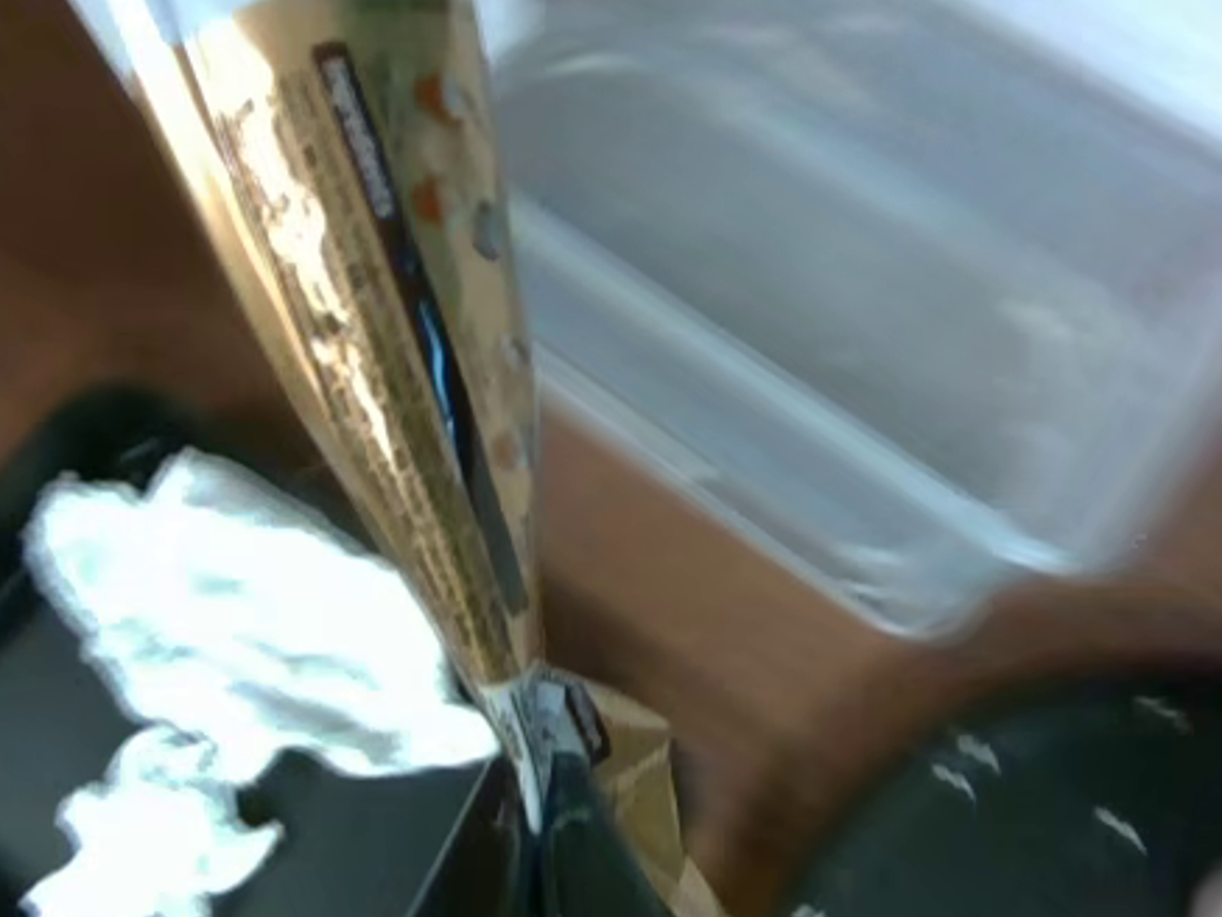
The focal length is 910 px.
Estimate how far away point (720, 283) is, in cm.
40.9
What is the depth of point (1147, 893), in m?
0.315
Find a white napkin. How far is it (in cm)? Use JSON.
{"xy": [255, 630], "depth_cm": 33.2}
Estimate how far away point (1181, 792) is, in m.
0.328
